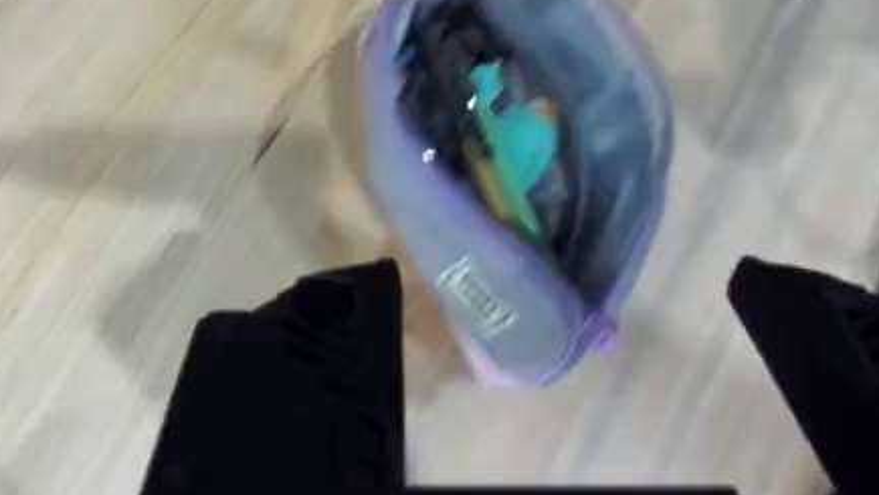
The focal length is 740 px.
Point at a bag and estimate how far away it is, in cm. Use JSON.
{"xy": [568, 100], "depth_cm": 37.4}
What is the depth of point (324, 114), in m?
0.388
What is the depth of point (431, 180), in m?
0.326
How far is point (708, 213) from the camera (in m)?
0.454
